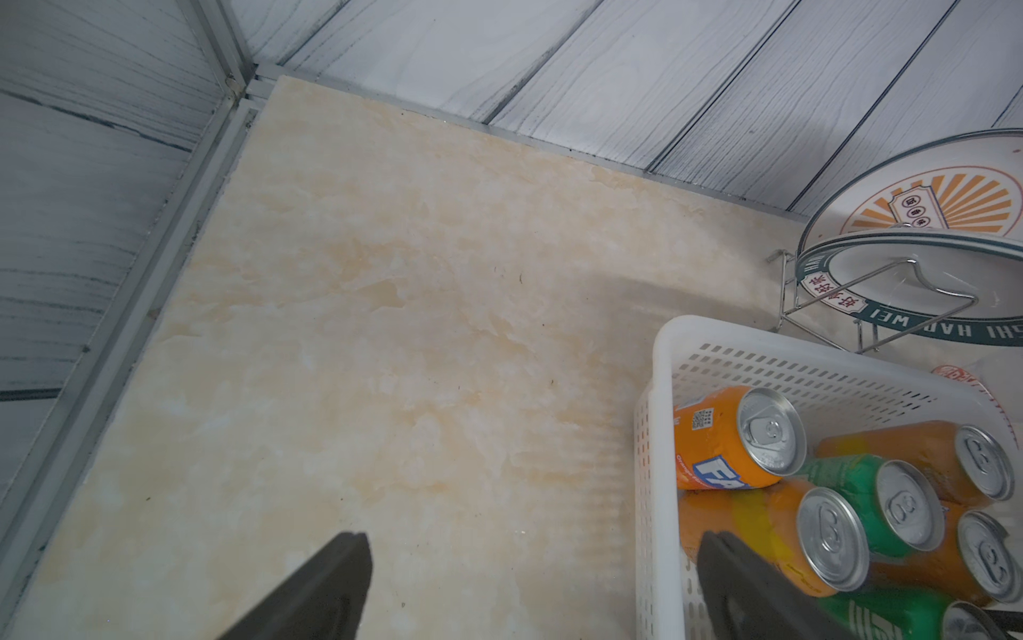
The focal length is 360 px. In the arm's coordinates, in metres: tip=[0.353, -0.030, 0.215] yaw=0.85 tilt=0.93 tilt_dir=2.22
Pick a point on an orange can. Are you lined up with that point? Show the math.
Orange can: pixel (740, 436)
Spot straight below the gripper: (452, 518)
Offset right in the image: about 0.162 m
Offset up in the image: about 0.045 m
Image right, in the arm's axes = (cos(yaw), sin(yaw)) = (cos(0.85), sin(0.85)) = (0.660, 0.751)
Image up, in the arm's axes = (-sin(yaw), cos(yaw)) = (-0.751, 0.660)
Move = offset right * image right + offset up * image up = 0.162 * (0.660, 0.751) + 0.045 * (-0.751, 0.660) = (0.073, 0.151) m
New position = tip + move = (0.353, -0.030) + (0.073, 0.151) = (0.426, 0.121) m
Length of the move = sqrt(0.073^2 + 0.151^2) = 0.168 m
Lined up (within 0.02 m)? 0.168 >= 0.02, so no
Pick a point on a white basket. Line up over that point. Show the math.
White basket: pixel (850, 392)
Spot straight below the gripper: (452, 518)
Offset right in the image: about 0.337 m
Offset up in the image: about 0.095 m
Image right, in the arm's axes = (cos(yaw), sin(yaw)) = (cos(0.85), sin(0.85)) = (0.660, 0.751)
Image up, in the arm's axes = (-sin(yaw), cos(yaw)) = (-0.751, 0.660)
Move = offset right * image right + offset up * image up = 0.337 * (0.660, 0.751) + 0.095 * (-0.751, 0.660) = (0.151, 0.316) m
New position = tip + move = (0.353, -0.030) + (0.151, 0.316) = (0.504, 0.286) m
Length of the move = sqrt(0.151^2 + 0.316^2) = 0.350 m
Lined up already (within 0.02 m)? 0.350 >= 0.02, so no
